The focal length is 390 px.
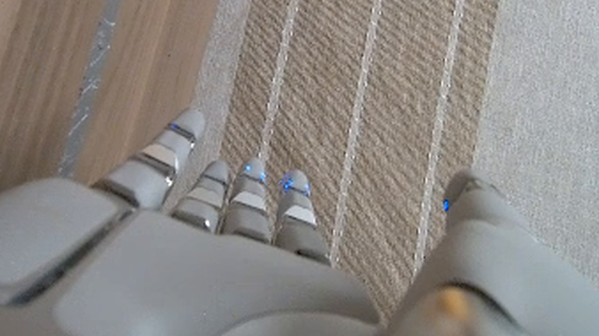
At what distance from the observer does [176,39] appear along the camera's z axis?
33.5 centimetres

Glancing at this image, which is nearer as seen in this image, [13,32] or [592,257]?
[13,32]

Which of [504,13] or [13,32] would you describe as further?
[504,13]

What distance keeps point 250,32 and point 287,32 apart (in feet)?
0.152

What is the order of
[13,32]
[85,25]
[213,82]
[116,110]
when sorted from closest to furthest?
[13,32], [85,25], [116,110], [213,82]

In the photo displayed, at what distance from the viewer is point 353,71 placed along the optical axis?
49.0 cm

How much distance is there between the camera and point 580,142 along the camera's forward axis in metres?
0.521

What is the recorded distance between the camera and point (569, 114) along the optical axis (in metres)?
0.520

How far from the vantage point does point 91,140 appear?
0.713ft

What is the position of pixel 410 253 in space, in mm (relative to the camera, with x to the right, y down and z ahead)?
(134, 95, 492)

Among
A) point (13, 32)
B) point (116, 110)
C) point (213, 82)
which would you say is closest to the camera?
point (13, 32)

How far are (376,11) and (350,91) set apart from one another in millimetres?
104

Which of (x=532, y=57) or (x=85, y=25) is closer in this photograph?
(x=85, y=25)

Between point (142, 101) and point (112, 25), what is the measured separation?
8.9cm

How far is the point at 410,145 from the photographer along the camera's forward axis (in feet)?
1.626

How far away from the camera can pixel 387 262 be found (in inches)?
19.22

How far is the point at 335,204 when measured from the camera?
1.584 ft

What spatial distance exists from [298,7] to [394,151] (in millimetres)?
206

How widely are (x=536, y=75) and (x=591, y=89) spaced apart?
0.250 feet

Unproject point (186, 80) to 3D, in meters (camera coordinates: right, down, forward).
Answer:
(-0.121, -0.088, 0.410)

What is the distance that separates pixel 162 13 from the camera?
0.282 metres

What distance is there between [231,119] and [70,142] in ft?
0.922

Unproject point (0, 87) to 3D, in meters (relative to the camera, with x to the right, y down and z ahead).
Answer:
(-0.104, -0.026, 0.131)
